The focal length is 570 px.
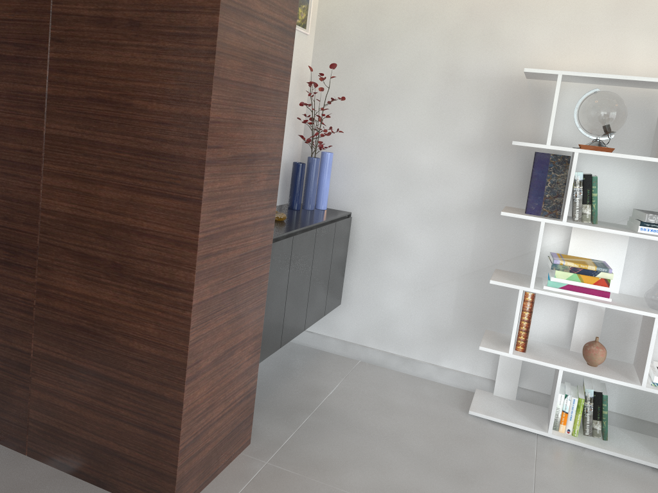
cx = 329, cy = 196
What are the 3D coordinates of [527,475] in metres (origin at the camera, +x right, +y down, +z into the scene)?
(0.88, 1.24, 2.52)

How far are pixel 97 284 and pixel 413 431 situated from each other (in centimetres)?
167

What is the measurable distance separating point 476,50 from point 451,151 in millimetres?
572

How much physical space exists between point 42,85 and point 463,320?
2.47 meters

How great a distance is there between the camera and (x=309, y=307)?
3.03 meters

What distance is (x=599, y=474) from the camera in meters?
2.60

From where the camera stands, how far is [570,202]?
119 inches

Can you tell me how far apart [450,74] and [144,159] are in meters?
1.92

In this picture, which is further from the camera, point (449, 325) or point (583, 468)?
point (449, 325)

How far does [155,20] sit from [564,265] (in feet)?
7.17

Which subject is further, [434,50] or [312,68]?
[312,68]

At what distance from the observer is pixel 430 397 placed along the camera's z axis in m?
3.16

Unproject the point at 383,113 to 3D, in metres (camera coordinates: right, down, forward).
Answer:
(0.32, -0.49, 3.37)

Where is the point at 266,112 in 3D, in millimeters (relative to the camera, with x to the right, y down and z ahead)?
(-239, -317, 2161)

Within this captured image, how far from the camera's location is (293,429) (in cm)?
267

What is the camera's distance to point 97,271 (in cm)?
204

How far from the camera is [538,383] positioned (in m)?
3.16

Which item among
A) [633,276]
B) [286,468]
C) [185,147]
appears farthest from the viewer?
[633,276]

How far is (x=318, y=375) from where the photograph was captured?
3259 millimetres

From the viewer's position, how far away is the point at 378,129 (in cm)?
339

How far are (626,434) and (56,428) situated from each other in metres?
2.73

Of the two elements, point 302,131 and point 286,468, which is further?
point 302,131

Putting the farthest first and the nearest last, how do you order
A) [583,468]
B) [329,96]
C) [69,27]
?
[329,96], [583,468], [69,27]
